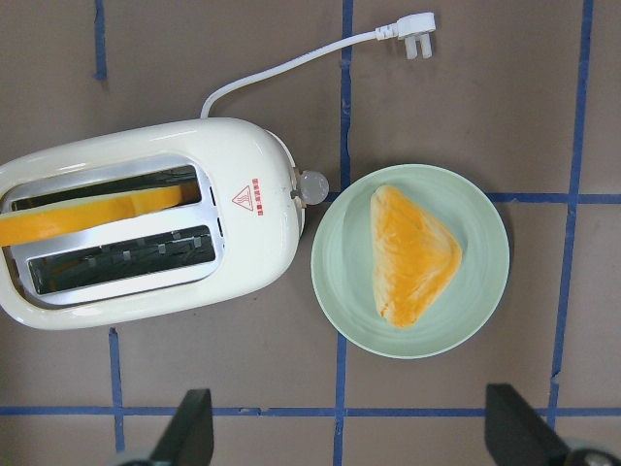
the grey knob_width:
0.9 inches
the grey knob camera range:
12.8 inches
